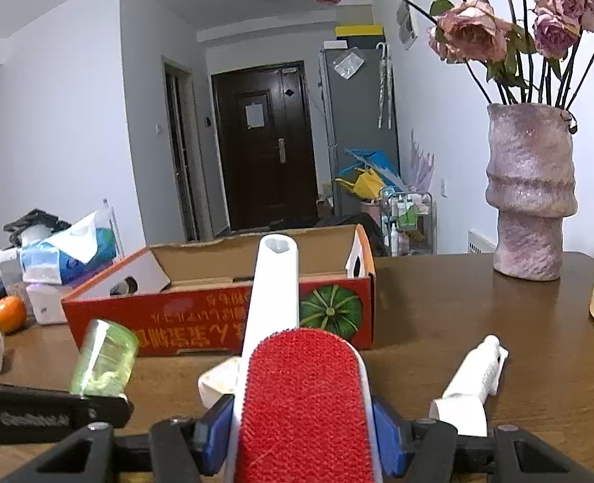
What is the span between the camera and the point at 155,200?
299.6 centimetres

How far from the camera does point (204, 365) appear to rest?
32.7 centimetres

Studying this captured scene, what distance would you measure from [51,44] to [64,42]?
0.161 metres

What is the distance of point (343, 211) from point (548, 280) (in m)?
2.651

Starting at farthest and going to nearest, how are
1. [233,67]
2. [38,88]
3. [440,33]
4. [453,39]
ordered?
[233,67] > [38,88] > [440,33] > [453,39]

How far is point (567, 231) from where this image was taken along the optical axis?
71.5 centimetres

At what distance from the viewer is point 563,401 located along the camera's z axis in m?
0.212

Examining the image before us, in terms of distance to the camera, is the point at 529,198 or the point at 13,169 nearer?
the point at 529,198

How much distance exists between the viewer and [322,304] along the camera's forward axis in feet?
1.043

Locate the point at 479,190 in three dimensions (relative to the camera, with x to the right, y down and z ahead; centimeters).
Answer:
(67.7, -21.5, 130.0)

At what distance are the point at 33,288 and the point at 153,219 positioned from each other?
259.9cm

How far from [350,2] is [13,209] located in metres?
3.620

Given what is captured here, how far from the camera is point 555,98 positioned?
0.384 meters

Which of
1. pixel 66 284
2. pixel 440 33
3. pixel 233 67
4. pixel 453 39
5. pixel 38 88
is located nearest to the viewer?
pixel 453 39

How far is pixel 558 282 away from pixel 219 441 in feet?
1.678

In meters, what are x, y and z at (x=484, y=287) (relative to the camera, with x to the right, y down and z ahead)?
(0.241, 0.051, 0.442)

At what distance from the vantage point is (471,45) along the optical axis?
313 millimetres

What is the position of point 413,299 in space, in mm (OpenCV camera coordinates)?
(137, 65, 426)

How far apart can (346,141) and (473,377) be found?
285.5cm

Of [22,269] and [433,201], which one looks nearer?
[22,269]

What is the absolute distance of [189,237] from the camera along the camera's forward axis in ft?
12.223

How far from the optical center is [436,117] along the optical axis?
1.763 m
